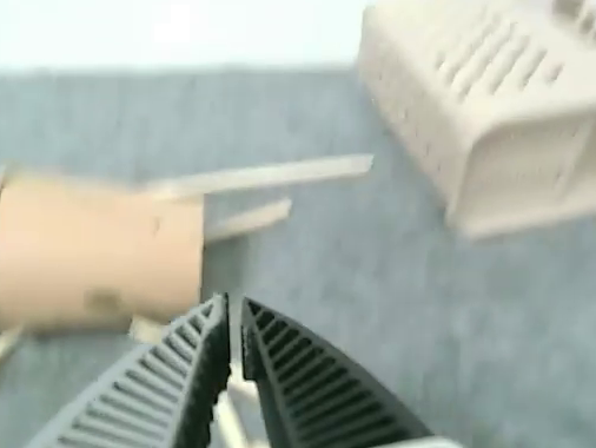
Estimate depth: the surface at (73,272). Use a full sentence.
The estimated depth of the surface at (73,272) from the camera is 8.6 in.
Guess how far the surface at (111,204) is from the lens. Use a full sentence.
As far as I can tell, the surface at (111,204) is 9.4 in from the camera.
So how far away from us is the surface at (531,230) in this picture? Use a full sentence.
From the viewpoint of this photo, the surface at (531,230) is 11.6 in away.
